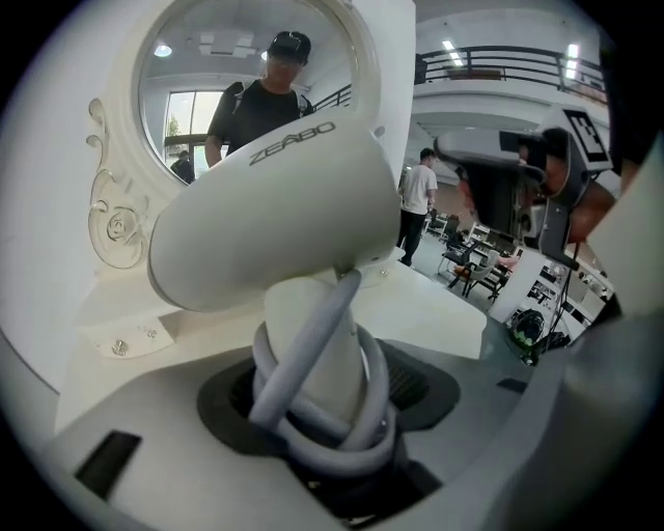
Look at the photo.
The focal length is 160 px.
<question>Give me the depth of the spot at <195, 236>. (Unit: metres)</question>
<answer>0.061 metres</answer>
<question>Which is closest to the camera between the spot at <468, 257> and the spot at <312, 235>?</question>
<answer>The spot at <312, 235></answer>
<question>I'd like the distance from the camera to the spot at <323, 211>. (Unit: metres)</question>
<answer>0.061 metres</answer>
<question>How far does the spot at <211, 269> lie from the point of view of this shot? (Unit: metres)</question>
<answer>0.070 metres</answer>
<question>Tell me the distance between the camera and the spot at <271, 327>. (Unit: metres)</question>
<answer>0.079 metres</answer>
